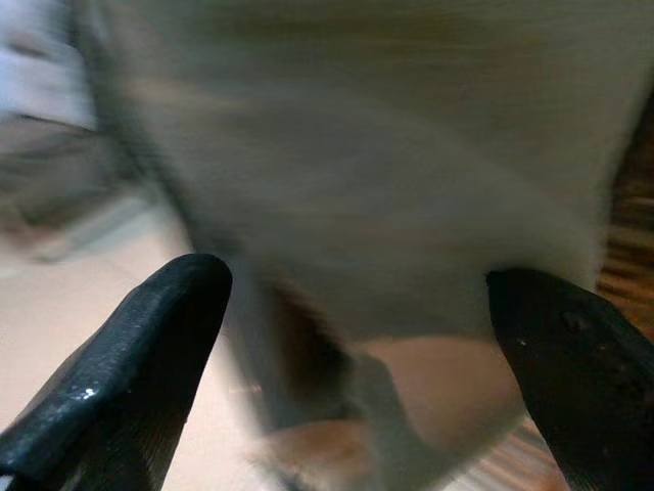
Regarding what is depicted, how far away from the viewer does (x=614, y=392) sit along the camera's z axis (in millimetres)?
63

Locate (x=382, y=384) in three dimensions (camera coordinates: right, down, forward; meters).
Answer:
(0.016, 0.040, 0.115)

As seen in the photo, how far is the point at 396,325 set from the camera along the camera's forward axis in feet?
0.348

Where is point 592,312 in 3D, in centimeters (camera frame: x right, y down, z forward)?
(4.7, 1.3, 7.2)

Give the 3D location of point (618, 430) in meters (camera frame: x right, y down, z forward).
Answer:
(0.044, 0.029, 0.062)

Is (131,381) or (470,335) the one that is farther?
(470,335)

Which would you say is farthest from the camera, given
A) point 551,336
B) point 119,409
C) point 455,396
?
point 455,396

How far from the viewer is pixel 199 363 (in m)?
0.091

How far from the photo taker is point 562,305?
7.7 cm

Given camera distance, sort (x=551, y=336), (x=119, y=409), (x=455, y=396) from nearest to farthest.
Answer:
(x=119, y=409)
(x=551, y=336)
(x=455, y=396)

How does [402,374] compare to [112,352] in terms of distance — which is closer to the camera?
[112,352]

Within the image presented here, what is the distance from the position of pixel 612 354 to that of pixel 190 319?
0.239 ft

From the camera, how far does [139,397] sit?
0.060m

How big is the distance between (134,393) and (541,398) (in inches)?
2.93

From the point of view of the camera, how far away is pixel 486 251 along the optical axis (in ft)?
0.316

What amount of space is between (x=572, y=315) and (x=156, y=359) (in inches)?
2.86

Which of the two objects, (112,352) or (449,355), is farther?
(449,355)

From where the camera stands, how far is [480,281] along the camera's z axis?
9.7 centimetres

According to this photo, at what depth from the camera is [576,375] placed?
0.235 feet

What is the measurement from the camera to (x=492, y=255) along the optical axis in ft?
0.316
